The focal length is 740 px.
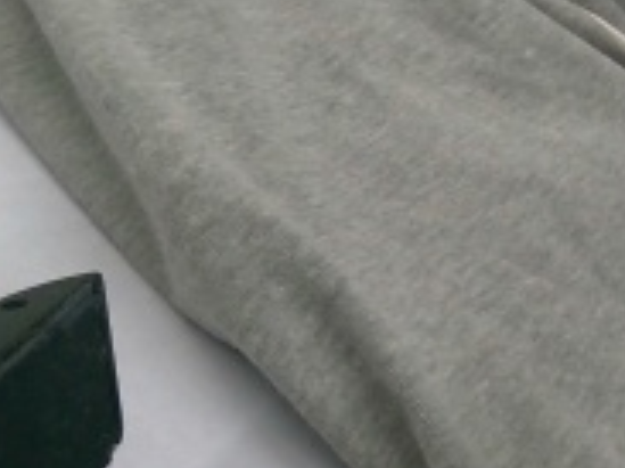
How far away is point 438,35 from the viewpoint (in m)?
0.242

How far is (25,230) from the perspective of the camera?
157 mm

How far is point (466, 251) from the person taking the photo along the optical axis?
179 mm

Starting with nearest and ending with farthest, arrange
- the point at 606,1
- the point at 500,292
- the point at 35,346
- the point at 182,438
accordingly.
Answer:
1. the point at 35,346
2. the point at 182,438
3. the point at 500,292
4. the point at 606,1

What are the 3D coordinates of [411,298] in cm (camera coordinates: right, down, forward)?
(2.2, 1.4, 16.3)

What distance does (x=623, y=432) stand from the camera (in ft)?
0.502

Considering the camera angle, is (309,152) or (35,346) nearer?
(35,346)

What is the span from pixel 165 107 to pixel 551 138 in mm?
110

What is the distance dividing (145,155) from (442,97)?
0.304 feet

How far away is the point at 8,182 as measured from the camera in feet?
0.538

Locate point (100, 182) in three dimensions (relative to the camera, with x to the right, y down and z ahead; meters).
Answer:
(-0.045, -0.011, 0.169)

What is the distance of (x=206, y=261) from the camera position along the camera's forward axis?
0.512ft

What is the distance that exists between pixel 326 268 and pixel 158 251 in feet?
0.116

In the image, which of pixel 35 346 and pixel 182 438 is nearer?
pixel 35 346

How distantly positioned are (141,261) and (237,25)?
0.305 ft

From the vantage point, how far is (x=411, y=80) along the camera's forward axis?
0.730 ft

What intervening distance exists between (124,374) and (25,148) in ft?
0.203

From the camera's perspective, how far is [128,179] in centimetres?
17.1

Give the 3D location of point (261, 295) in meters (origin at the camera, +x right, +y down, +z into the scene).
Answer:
(-0.010, 0.013, 0.153)

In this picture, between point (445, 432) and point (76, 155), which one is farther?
point (76, 155)

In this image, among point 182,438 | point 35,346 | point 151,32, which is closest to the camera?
point 35,346

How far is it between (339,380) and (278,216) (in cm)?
4.0

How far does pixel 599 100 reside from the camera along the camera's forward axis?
23.5 cm
